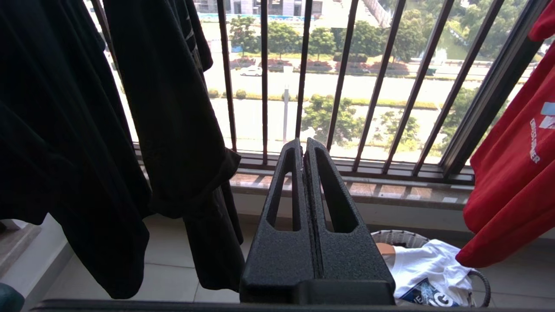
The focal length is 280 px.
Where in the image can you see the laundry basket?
(406, 238)

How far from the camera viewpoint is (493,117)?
98.4 centimetres

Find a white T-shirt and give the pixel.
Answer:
(429, 268)

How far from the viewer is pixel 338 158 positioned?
121.4 centimetres
